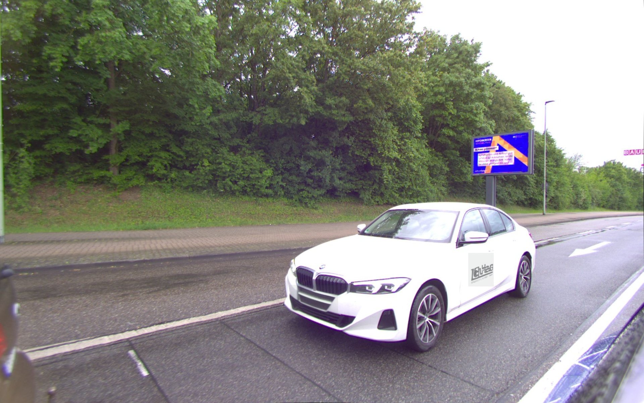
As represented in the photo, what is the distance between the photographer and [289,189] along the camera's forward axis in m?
19.3

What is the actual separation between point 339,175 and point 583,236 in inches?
463

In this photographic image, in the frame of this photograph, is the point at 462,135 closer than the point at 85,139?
No

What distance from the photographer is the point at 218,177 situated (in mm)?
16951

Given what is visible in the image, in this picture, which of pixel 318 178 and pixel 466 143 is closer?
pixel 318 178

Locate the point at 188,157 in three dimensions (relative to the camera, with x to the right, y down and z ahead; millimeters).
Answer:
(-6598, -1962, 17014)

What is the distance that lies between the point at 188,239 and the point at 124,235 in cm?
237

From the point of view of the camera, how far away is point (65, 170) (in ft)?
49.2

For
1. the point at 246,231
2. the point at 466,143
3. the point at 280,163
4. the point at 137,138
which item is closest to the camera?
the point at 246,231

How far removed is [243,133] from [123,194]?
29.8 ft

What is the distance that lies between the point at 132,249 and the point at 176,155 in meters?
9.30

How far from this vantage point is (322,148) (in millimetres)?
20260

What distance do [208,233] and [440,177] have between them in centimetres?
2194

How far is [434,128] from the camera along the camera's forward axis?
28.3 metres

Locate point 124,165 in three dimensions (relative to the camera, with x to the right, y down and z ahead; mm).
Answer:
(-9711, -1579, 16726)

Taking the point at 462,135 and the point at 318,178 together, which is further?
the point at 462,135

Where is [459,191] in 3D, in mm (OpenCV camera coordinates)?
(13836, -602, 32622)

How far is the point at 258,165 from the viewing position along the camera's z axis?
17736 millimetres

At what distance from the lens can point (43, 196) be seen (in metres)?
13.7

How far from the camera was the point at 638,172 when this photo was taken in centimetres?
7962

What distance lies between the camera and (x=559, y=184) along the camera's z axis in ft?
149

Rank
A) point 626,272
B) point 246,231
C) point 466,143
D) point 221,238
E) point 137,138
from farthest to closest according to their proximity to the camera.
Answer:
point 466,143 → point 137,138 → point 246,231 → point 221,238 → point 626,272

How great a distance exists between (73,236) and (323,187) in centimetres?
1274
